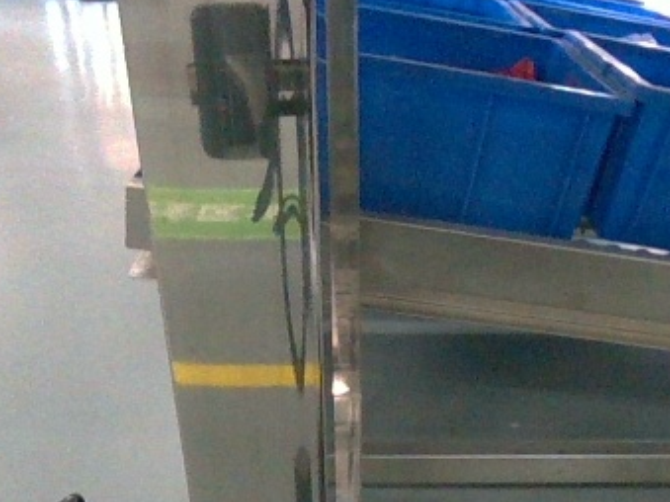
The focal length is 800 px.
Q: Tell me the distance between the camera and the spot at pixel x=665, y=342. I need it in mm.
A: That's 875 millimeters.
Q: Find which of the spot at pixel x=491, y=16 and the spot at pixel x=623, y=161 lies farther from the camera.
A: My answer is the spot at pixel x=491, y=16.
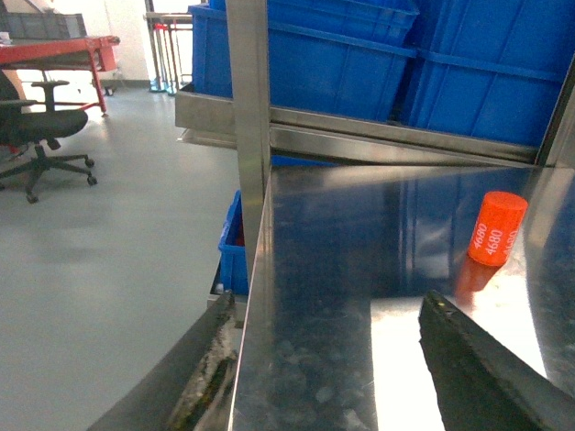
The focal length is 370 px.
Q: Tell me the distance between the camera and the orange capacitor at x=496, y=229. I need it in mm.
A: It's about 430 millimeters away.
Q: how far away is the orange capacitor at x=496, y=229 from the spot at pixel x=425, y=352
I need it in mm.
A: Roughly 395 millimeters.
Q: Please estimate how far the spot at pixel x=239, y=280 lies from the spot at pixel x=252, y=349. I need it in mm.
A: That's roughly 740 millimeters.
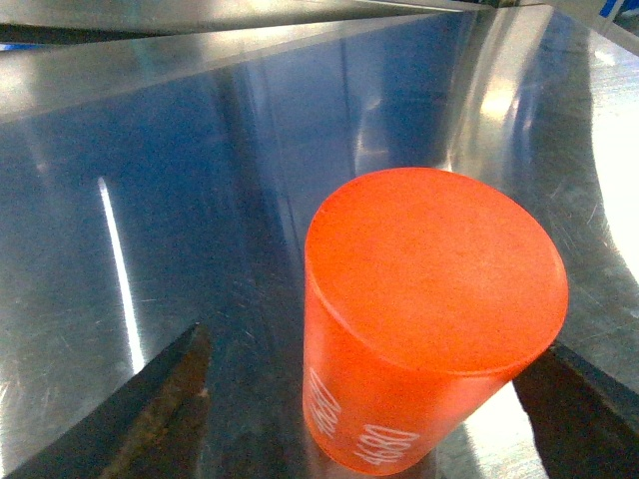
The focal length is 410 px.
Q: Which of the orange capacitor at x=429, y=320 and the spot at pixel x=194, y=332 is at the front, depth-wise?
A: The orange capacitor at x=429, y=320 is in front.
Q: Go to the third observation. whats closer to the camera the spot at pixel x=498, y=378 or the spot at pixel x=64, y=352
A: The spot at pixel x=498, y=378 is in front.
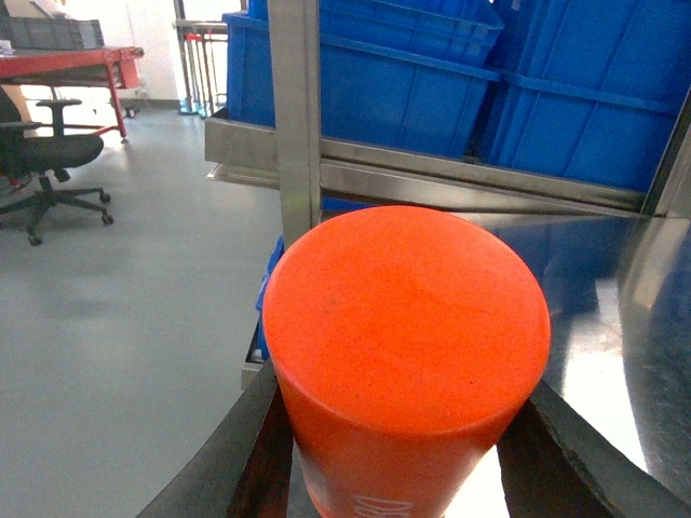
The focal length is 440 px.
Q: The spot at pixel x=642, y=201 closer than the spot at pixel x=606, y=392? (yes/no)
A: No
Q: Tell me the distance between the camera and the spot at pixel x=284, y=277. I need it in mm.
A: Depth: 73 millimeters.
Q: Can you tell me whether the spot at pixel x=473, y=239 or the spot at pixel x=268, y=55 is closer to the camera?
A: The spot at pixel x=473, y=239 is nearer the lens.
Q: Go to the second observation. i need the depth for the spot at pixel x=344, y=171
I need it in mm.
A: Approximately 723 millimeters.
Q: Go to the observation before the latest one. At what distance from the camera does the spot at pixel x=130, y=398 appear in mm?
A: Estimated at 71 millimeters.
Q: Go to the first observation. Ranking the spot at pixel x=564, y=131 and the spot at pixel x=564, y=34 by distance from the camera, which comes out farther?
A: My answer is the spot at pixel x=564, y=34.
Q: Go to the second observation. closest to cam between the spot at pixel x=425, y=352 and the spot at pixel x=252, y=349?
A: Going with the spot at pixel x=425, y=352.
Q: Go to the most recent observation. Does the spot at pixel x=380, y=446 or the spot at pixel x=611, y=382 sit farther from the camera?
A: The spot at pixel x=611, y=382 is the more distant one.
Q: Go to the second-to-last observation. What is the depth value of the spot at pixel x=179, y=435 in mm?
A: I'd estimate 79 millimeters.
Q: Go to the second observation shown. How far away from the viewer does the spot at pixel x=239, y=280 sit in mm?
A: Maybe 1074 millimeters.
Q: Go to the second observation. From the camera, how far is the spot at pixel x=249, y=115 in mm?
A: Its depth is about 698 millimeters.
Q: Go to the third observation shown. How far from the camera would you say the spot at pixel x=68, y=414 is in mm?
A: It's 139 millimeters away.
